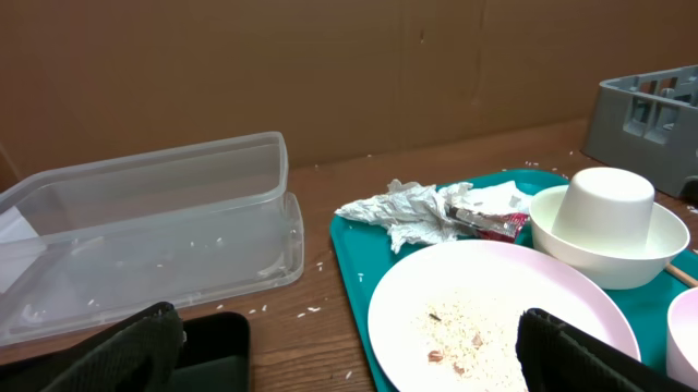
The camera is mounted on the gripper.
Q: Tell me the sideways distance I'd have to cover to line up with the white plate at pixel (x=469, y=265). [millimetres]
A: right by 111 mm
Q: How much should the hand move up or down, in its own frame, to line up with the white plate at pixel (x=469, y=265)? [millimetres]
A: down by 130 mm
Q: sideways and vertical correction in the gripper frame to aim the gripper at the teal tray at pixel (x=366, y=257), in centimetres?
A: right by 1.8 cm, then down by 15.2 cm
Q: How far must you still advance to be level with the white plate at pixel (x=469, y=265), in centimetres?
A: 19.8 cm
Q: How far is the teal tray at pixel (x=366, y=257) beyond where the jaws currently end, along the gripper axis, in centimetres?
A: 24.0 cm
